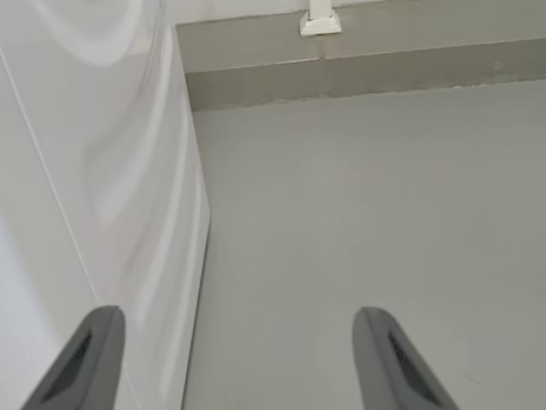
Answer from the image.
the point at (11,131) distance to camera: 258mm.
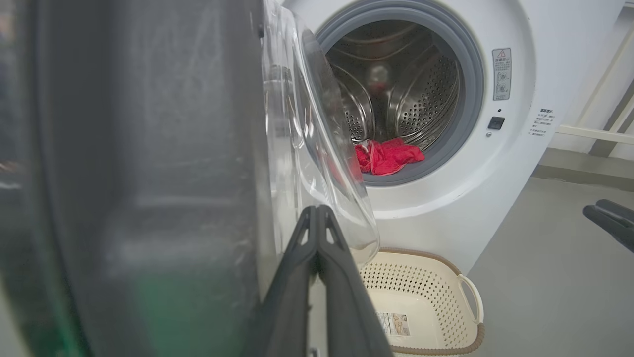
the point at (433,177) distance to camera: 512mm.
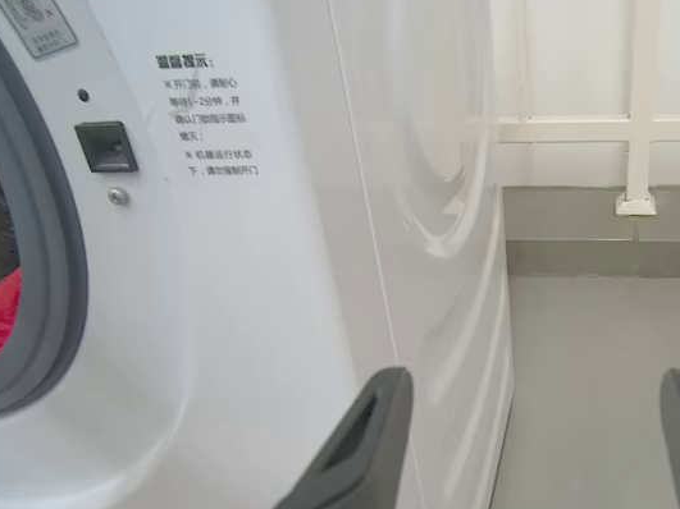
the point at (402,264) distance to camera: 371mm.
